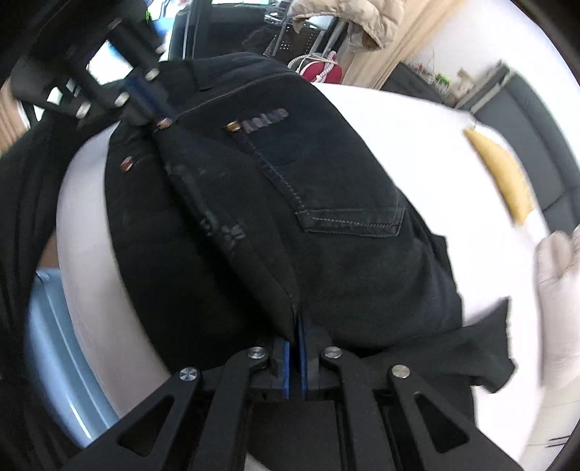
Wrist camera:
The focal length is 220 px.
1. camera to the surface at [371, 408] distance pls
A. 52 mm
B. 86 mm
A
2. Depth of the surface at [361, 82] from the viewer?
A. 554 mm
B. 2376 mm
C. 267 mm
D. 1147 mm
D
3. In this photo, does the surface at [374, 140] lie less than 200 mm from the point the shot was taken from?
A. No
B. Yes
A
4. How do the surface at [411, 83] and the surface at [219, 388] compare, which is closer to the camera?
A. the surface at [219, 388]
B. the surface at [411, 83]
A
5. From the viewpoint of this shot, is the surface at [423, 104] under 960 mm away?
A. No
B. Yes
B
